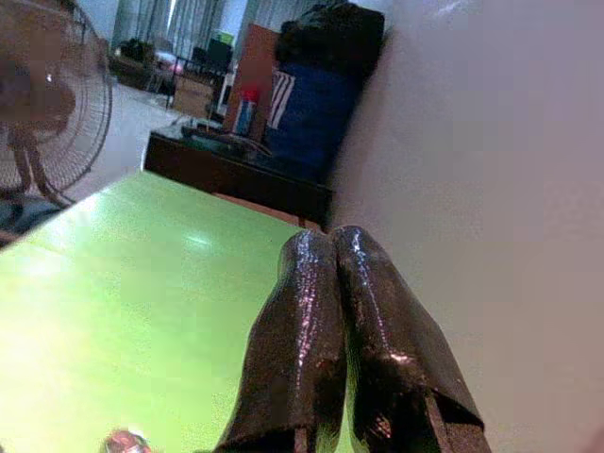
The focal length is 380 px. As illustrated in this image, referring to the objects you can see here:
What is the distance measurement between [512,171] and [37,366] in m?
0.469

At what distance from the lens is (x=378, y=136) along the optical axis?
90.3 centimetres

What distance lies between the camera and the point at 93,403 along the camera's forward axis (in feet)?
0.887

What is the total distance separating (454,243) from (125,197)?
479mm

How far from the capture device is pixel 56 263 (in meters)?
0.389

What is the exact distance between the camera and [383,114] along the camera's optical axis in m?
0.924

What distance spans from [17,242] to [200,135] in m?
0.792

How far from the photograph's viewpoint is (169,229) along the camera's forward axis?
1.785 ft

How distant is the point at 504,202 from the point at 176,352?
36.2cm

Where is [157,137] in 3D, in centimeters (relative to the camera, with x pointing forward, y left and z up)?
(101.7, 38.1, 23.1)

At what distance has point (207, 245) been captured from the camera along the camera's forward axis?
0.543 meters

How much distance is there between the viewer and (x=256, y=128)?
4.529 ft

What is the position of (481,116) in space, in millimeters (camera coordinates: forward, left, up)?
(501, -243, 142)

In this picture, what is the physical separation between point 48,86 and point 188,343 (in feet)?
2.307

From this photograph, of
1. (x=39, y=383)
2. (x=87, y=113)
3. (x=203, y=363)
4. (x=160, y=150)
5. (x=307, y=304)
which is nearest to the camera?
(x=307, y=304)

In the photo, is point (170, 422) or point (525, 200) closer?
point (170, 422)

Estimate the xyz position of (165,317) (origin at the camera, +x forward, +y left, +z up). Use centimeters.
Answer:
(37.9, 13.3, -9.4)

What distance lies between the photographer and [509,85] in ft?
1.519

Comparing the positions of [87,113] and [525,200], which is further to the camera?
[87,113]

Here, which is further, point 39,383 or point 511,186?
point 511,186

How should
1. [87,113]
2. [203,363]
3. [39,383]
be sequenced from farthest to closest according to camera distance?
[87,113], [203,363], [39,383]

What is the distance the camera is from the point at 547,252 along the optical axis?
0.322 meters

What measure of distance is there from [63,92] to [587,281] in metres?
0.917
